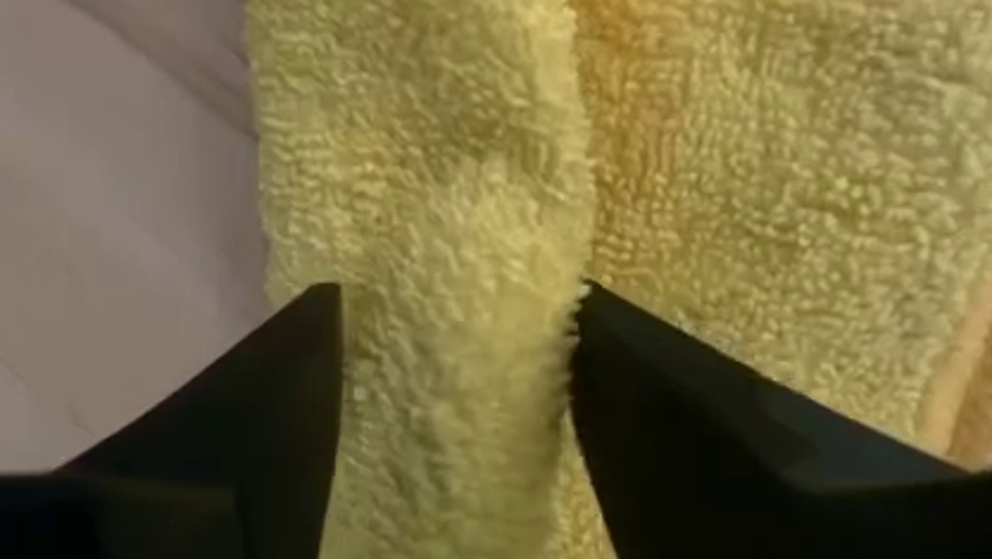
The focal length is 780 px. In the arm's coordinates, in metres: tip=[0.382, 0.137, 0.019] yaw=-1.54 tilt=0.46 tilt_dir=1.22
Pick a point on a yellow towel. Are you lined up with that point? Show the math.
Yellow towel: at (434, 262)
Where the gripper would land: (461, 316)
Offset right in the picture: about -0.001 m
Offset up in the picture: about 0.010 m
Picture right, in the arm's axes = (cos(yaw), sin(yaw)) = (cos(-1.54), sin(-1.54)) = (0.031, -1.000)
Picture up, in the arm's axes = (-sin(yaw), cos(yaw)) = (1.000, 0.031)
Move = offset right * picture right + offset up * picture up = -0.001 * (0.031, -1.000) + 0.010 * (1.000, 0.031) = (0.010, 0.001) m
New position = tip + move = (0.382, 0.137) + (0.010, 0.001) = (0.392, 0.138) m
Length of the move = sqrt(0.010^2 + 0.001^2) = 0.010 m
Lined up (within 0.02 m)? 0.010 < 0.02, so yes
